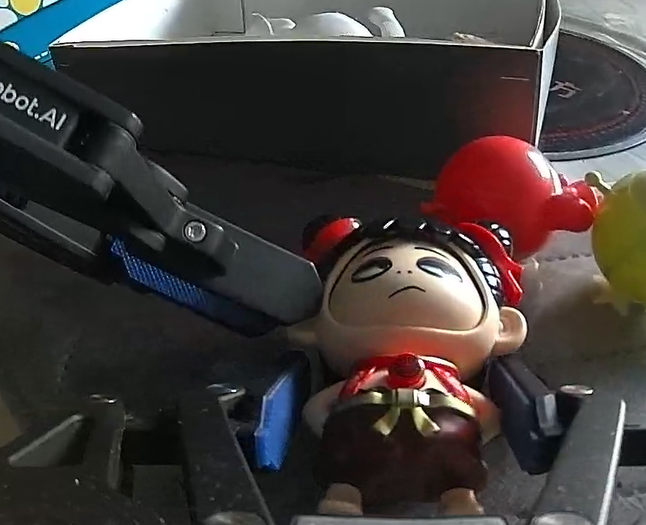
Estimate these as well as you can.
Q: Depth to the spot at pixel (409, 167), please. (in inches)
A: 10.2 in or so.
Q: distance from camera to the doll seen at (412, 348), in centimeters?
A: Close to 12.1 cm.
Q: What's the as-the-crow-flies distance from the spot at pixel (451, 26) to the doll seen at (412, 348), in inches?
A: The distance is about 12.9 in.
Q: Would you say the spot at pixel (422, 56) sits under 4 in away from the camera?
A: no
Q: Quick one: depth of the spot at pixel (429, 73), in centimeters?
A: 22.2 cm from the camera.
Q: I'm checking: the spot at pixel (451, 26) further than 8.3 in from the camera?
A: yes
